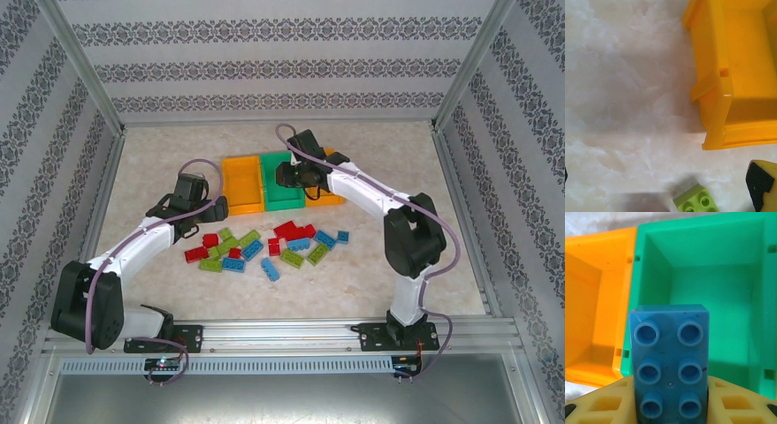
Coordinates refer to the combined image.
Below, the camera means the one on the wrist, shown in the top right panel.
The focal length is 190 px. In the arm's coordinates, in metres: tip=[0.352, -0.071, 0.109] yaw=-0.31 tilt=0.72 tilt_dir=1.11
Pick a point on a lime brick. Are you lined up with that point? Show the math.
Lime brick: pixel (699, 203)
Where the gripper would land if lowered straight down: (642, 158)
Error right in the picture ≈ 0.050 m
Error up in the picture ≈ -0.039 m
Picture right, in the arm's axes = (cos(yaw), sin(yaw)) = (cos(-0.31), sin(-0.31)) = (0.952, -0.305)
Picture up, in the arm's axes = (-sin(yaw), cos(yaw)) = (0.305, 0.952)
Move = error right × picture right + error up × picture up = 0.050 × (0.952, -0.305) + (-0.039) × (0.305, 0.952) = (0.036, -0.052) m
New position = tip + move = (0.352, -0.071) + (0.036, -0.052) = (0.388, -0.123) m
Distance to move = √(0.036² + (-0.052)²) = 0.063 m
Lined up (within 0.02 m)? 0.063 ≥ 0.02, so no
